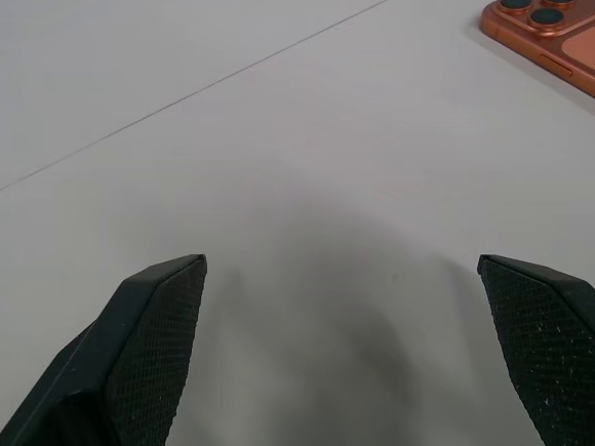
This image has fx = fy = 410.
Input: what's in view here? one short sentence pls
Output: An orange phone on a pale grey-white surface, with two black gripper fingers at the bottom edge.
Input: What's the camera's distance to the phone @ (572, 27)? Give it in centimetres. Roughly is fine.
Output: Around 18 cm.
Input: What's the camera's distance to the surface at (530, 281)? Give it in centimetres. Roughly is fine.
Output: The depth is 8 cm.
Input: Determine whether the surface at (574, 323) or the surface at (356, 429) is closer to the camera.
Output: It looks like the surface at (574, 323) is nearer.
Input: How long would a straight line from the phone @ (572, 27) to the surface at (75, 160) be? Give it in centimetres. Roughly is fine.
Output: Approximately 23 cm.
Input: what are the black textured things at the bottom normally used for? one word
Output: Gripping
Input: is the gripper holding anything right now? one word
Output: No
